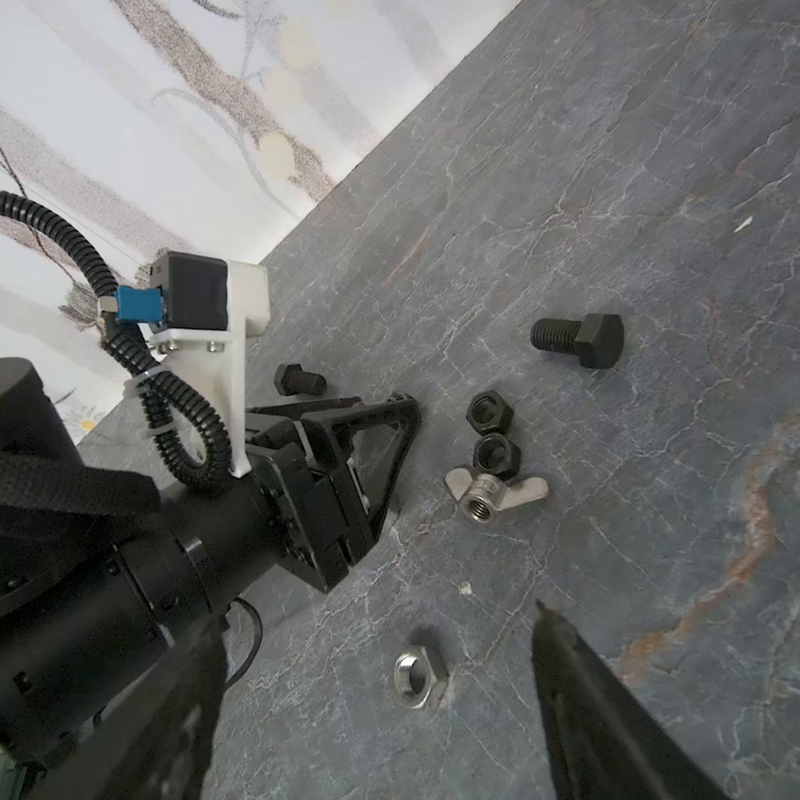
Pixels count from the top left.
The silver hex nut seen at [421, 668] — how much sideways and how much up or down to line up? Right by 23 mm, down by 122 mm
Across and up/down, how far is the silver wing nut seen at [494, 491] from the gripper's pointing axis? Right by 58 mm, down by 50 mm
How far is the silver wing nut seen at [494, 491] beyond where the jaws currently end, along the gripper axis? 106 mm
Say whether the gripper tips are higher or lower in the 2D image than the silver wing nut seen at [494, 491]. Lower
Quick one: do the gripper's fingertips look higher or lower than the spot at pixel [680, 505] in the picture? Lower
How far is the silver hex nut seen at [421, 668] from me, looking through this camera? 215 mm
